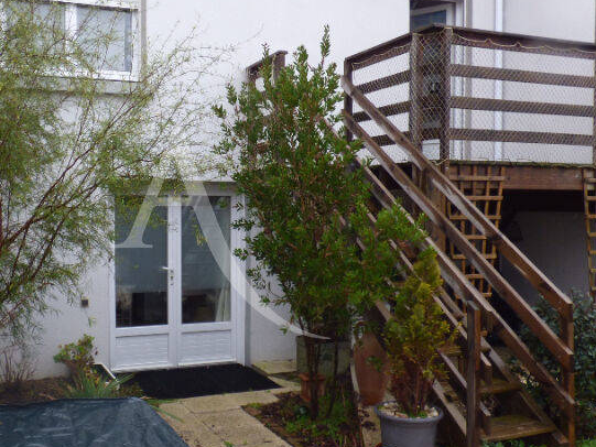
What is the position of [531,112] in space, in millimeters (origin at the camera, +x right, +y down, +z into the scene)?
(1940, -930, 5906)

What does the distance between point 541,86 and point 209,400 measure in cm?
463

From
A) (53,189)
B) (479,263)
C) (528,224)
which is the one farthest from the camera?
(528,224)

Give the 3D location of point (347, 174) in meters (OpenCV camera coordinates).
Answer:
(0.36, -0.37, 5.13)

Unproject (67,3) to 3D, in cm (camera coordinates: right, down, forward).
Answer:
(-160, -152, 449)

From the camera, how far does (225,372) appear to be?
6.83 m

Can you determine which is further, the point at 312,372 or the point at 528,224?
the point at 528,224

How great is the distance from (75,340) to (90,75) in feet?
9.51

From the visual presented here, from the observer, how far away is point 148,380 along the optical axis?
21.1 ft

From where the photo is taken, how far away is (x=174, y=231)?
6.83 m

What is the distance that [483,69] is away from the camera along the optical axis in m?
5.77

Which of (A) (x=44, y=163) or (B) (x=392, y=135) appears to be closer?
(A) (x=44, y=163)

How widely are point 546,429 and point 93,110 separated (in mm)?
3777

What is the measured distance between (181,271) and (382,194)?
244 centimetres

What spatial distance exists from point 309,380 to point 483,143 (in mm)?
3501

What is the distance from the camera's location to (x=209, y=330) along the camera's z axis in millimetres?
7088

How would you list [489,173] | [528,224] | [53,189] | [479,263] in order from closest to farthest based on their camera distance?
[53,189]
[479,263]
[489,173]
[528,224]

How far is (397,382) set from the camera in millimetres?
4489

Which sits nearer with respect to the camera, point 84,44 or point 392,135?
point 84,44

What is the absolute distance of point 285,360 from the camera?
7286 millimetres

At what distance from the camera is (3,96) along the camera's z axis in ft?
11.9

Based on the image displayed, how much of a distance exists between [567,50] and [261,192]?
3161 mm

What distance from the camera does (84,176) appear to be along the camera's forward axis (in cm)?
409
